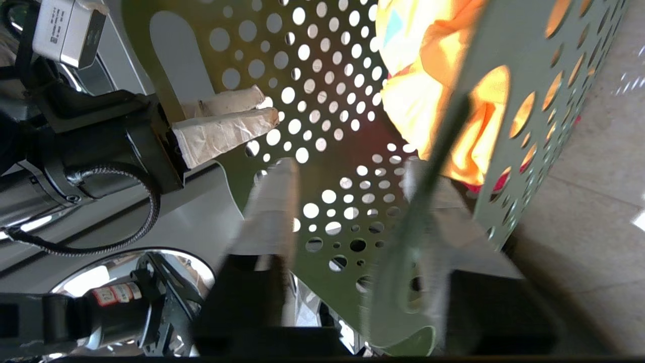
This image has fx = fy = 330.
Between pixel (54, 334) and pixel (630, 245), the one more in the foreground is pixel (630, 245).
Checking pixel (555, 273) against pixel (173, 325), the farther from the camera turns out to be pixel (173, 325).
The z-distance from the camera to pixel (604, 297) is 0.421 m.
Pixel (54, 334) lies at a distance from pixel (604, 297) of about 0.769 m.
